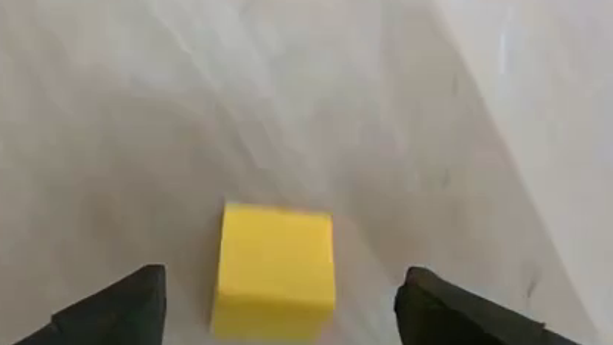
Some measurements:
- For a two-finger grasp, how wide is the yellow block (mm)?
- I'd estimate 31 millimeters.
